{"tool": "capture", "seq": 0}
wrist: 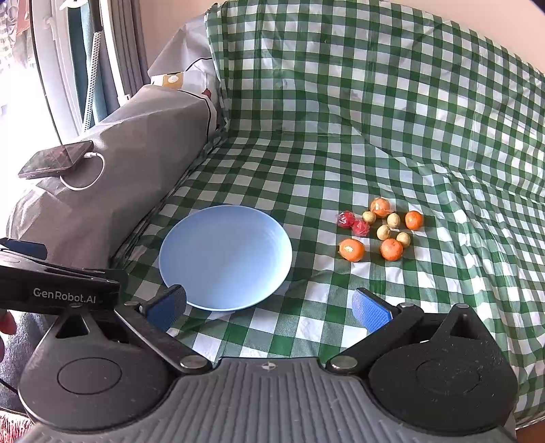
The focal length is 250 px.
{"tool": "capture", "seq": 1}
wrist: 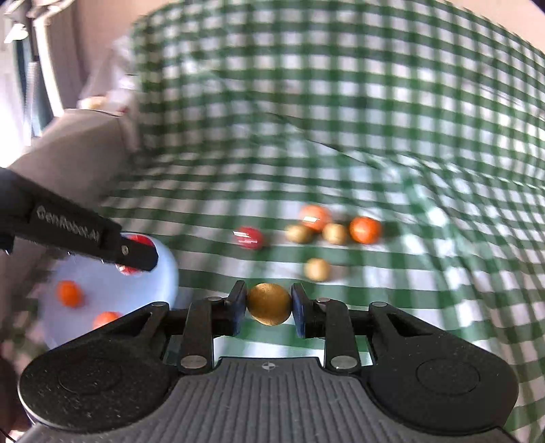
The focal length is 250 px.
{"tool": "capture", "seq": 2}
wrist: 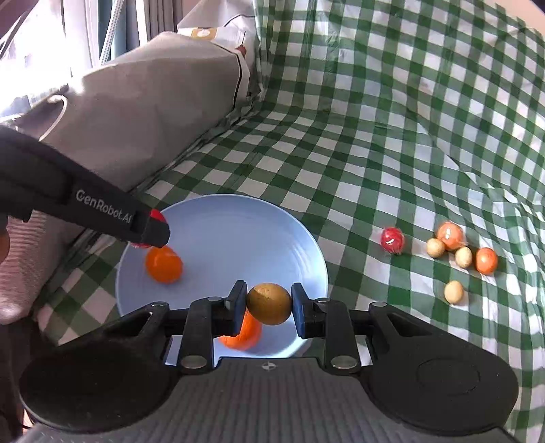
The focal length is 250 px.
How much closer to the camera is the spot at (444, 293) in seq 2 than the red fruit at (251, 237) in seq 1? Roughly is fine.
0.09 m
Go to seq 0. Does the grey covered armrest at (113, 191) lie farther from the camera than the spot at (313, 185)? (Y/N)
N
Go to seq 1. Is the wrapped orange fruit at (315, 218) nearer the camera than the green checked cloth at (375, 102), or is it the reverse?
The wrapped orange fruit
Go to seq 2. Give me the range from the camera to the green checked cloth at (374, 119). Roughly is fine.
0.43 m
